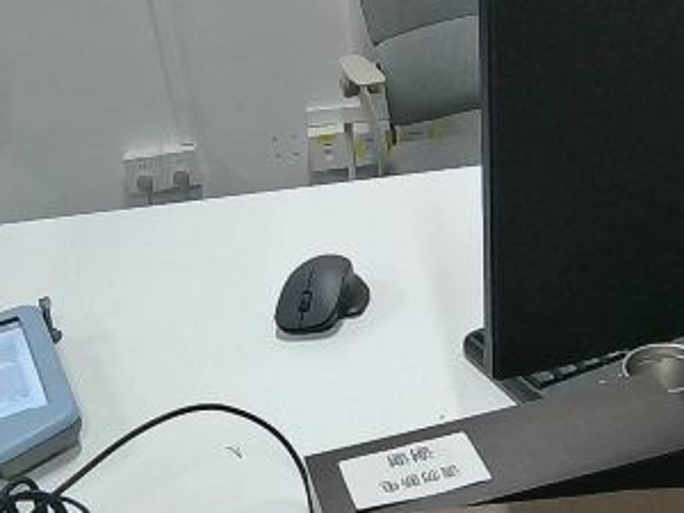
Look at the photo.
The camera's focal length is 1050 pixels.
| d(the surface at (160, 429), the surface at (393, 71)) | 1457 millimeters. |
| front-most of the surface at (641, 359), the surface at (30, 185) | The surface at (641, 359). |
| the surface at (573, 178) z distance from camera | 514 millimeters. |
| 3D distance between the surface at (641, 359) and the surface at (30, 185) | 2036 millimeters. |
